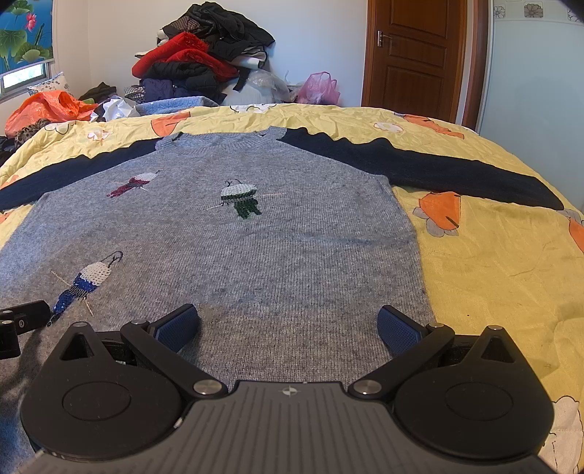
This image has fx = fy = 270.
closest between the quilt at [492, 262] and the surface at [279, 23]:
the quilt at [492, 262]
estimated depth of the grey knit sweater at [226, 255]:
0.174 metres
the surface at [476, 231] camera range:
0.208 metres
